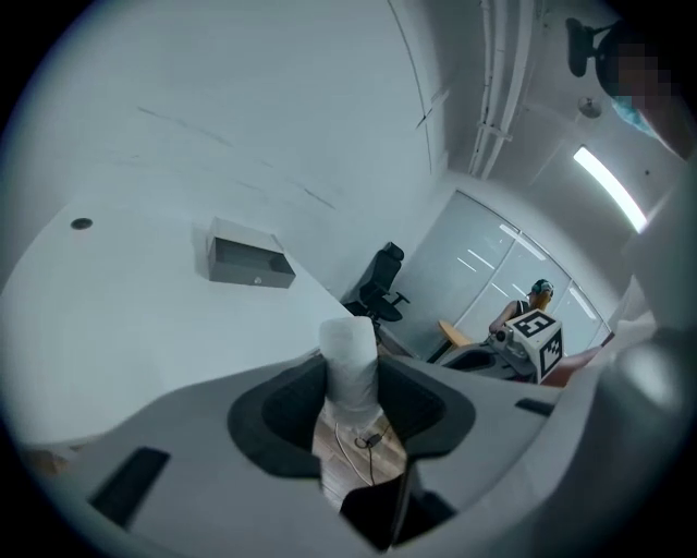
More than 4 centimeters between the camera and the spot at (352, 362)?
yes
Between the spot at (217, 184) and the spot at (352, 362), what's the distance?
approximately 62 centimeters
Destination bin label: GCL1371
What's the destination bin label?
The destination bin label is GCL1371.
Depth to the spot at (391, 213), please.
approximately 149 centimeters
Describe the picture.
A fisheye view from a gripper shows a white object between its dark jaws, a white table with a grey open box, a black office chair, and people in a room with glass panels.
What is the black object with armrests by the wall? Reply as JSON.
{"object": "office chair"}
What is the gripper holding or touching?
The gripper has a white, roughly cylindrical object between its jaws.
